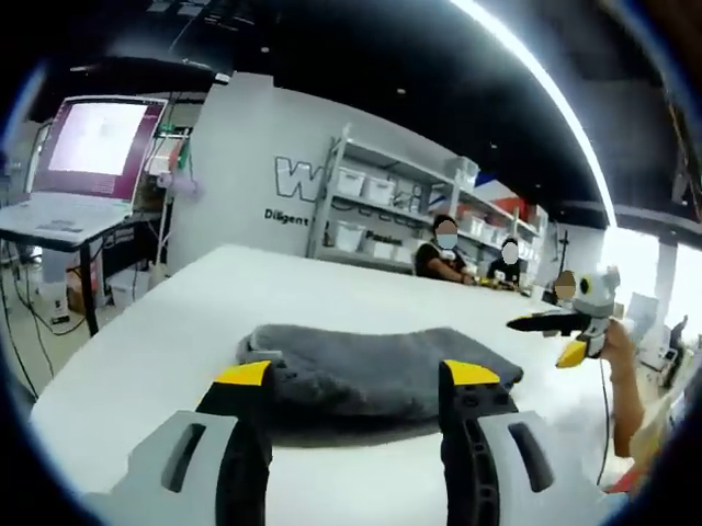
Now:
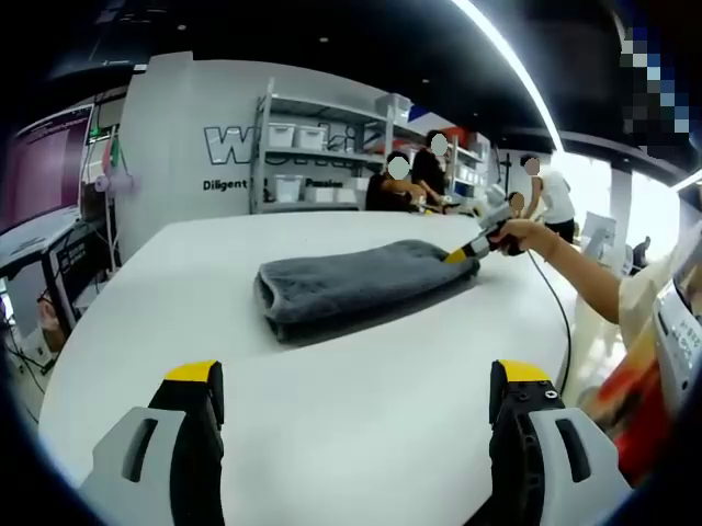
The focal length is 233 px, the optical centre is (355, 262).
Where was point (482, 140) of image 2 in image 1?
[540, 213]
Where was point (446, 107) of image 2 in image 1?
[511, 176]
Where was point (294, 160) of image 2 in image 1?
[359, 209]
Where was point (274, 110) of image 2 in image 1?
[347, 154]
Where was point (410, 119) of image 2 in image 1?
[476, 186]
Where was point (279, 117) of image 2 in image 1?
[350, 163]
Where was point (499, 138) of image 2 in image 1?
[557, 212]
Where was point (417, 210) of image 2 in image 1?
[473, 284]
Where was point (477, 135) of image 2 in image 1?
[537, 208]
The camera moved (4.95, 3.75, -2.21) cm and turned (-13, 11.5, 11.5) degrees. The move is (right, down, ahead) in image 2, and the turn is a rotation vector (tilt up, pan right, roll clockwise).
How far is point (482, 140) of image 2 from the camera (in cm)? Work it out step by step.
Same point in image 1: (540, 213)
Lens distortion: too large to triangulate
Depth ≈ 431.8 cm
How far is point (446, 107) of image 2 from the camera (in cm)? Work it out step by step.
Same point in image 1: (511, 176)
Lens distortion: too large to triangulate
Depth ≈ 338.3 cm
